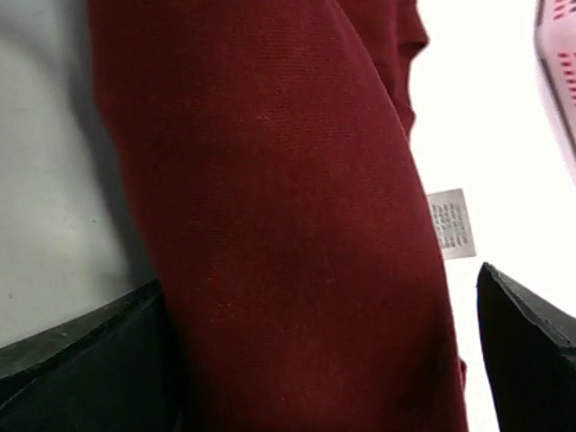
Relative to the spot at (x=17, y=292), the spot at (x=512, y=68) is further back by 0.246 metres.
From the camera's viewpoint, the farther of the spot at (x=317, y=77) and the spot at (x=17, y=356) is the spot at (x=317, y=77).
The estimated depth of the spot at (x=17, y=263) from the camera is 0.122 metres.
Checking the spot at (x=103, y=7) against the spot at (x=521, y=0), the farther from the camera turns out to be the spot at (x=521, y=0).
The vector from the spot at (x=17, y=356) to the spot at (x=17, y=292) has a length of 0.032 metres.
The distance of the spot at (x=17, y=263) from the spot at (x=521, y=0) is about 0.396 metres.
